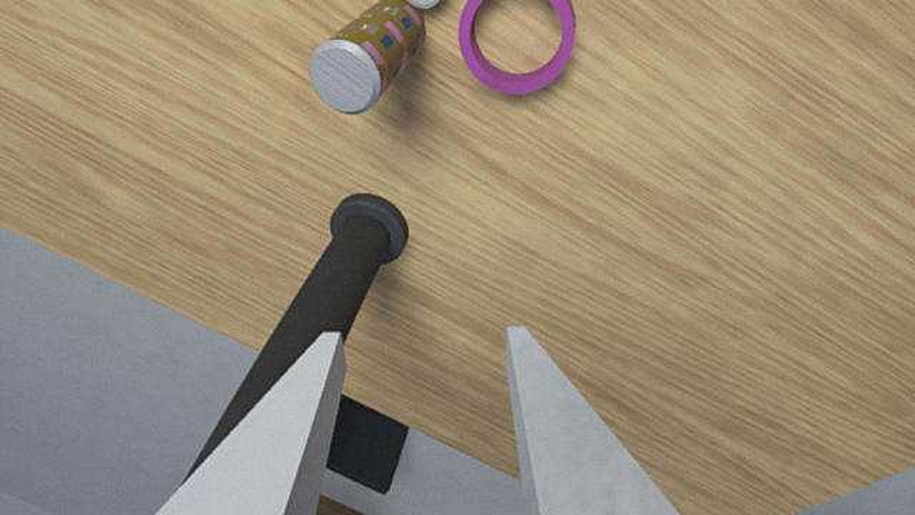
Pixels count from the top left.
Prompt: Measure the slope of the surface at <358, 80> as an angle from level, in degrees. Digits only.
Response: 0

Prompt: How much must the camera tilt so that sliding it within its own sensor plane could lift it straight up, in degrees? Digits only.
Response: 50

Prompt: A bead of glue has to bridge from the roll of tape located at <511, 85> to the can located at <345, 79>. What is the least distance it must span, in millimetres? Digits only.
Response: 33

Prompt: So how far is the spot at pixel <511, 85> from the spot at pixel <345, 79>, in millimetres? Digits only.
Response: 156

